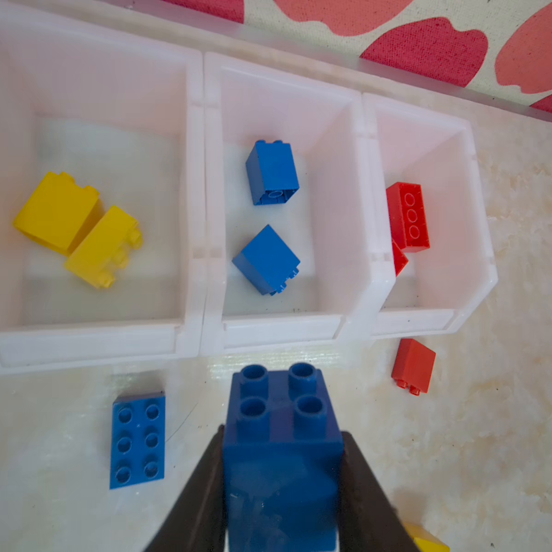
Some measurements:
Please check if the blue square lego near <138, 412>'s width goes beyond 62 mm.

nope

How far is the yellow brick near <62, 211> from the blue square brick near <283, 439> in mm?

about 194 mm

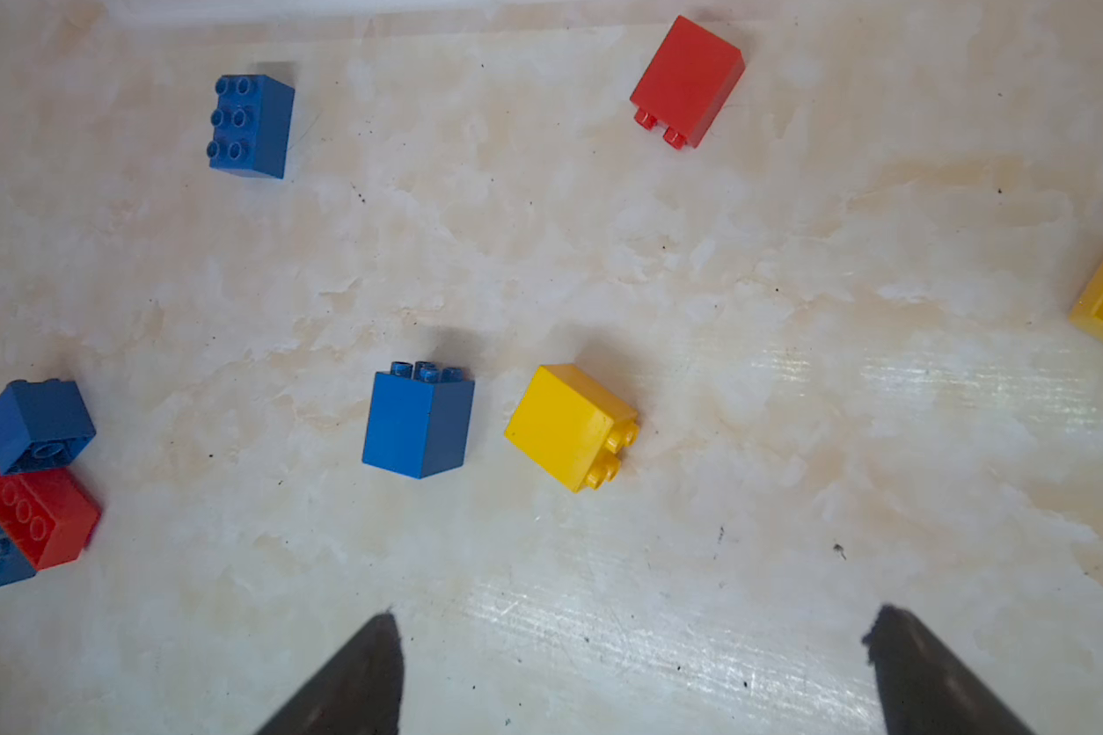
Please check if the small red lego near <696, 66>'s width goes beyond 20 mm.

yep

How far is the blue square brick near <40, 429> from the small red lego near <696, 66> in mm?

about 411 mm

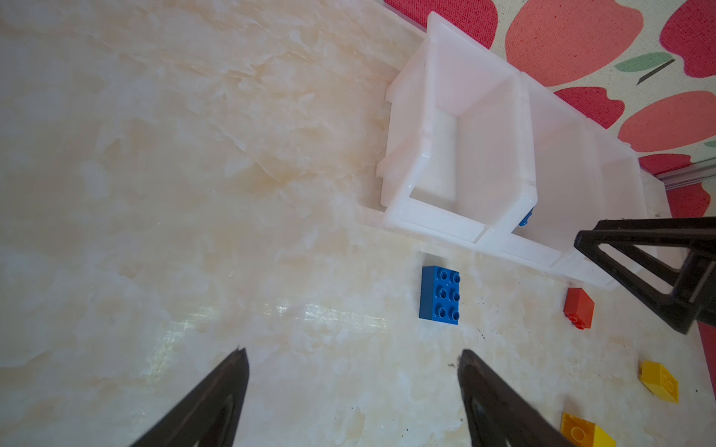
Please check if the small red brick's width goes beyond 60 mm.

nope

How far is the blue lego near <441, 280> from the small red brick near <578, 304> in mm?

about 237 mm

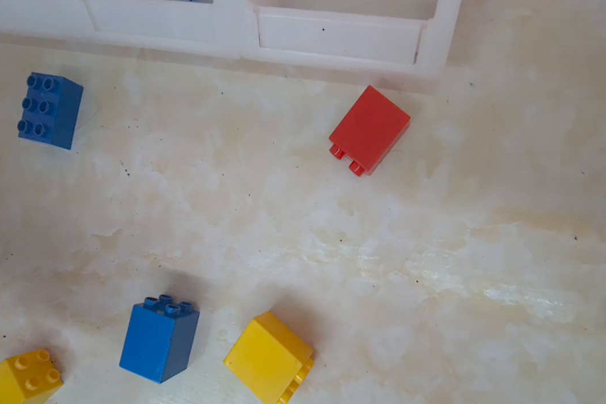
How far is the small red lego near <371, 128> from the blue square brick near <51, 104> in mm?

about 234 mm

